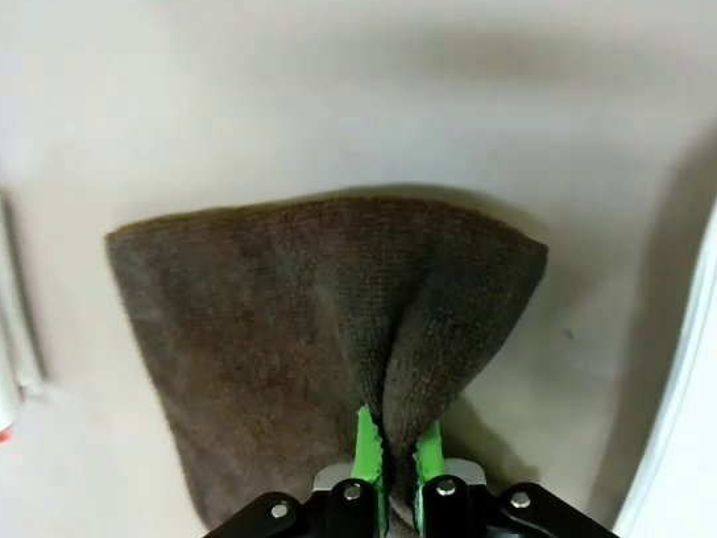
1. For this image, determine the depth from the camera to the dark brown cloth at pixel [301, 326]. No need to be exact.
0.15 metres.
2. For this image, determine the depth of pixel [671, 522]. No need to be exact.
0.15 metres.
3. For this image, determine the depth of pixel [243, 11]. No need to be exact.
0.14 metres.
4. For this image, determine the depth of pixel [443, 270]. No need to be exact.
0.13 metres.
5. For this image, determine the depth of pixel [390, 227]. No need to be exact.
0.14 metres.
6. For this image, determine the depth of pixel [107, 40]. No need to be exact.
0.15 metres.
